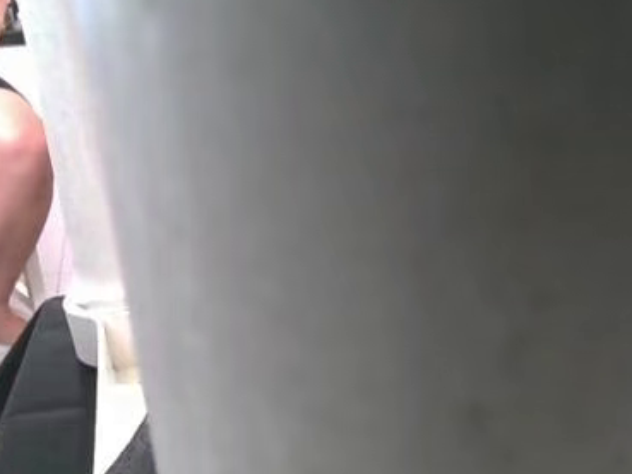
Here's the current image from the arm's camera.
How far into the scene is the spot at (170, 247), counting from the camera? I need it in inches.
approximately 2 in
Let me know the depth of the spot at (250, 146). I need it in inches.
approximately 2 in
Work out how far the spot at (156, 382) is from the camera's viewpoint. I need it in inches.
approximately 2 in
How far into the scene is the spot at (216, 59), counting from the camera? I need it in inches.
approximately 2 in
